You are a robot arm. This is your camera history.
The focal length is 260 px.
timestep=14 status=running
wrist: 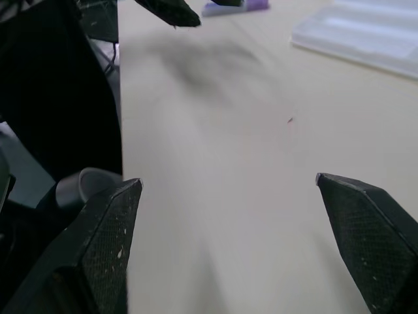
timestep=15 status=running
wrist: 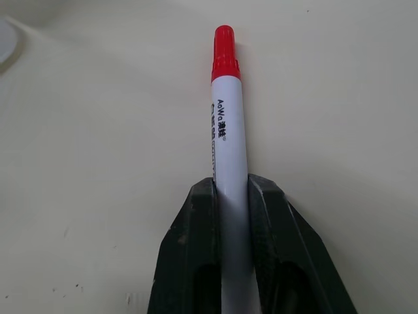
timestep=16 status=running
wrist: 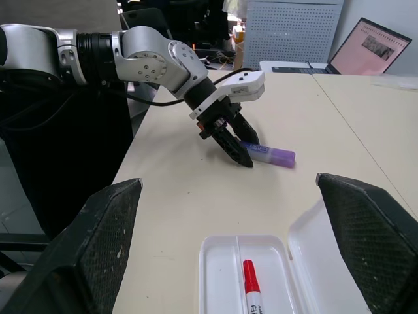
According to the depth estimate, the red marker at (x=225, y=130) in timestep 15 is 10.0 cm from the camera.
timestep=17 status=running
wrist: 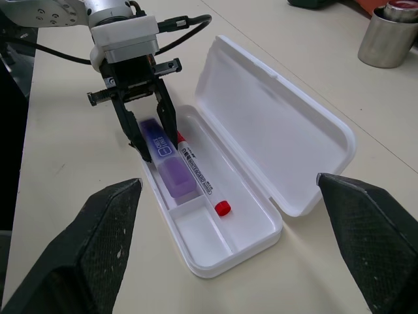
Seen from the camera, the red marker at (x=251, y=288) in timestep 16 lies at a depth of 23.3 cm.
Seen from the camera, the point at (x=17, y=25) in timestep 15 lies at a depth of 15.5 cm.
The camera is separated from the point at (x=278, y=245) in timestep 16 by 27.2 cm.
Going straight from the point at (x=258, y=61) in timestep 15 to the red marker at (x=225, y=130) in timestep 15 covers 5.6 cm.
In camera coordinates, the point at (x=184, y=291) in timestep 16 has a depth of 23.6 cm.
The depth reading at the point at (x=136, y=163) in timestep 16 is 38.0 cm.
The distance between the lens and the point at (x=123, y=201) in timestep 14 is 8.4 cm.
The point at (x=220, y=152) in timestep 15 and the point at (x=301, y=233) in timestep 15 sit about 4.3 cm from each other.
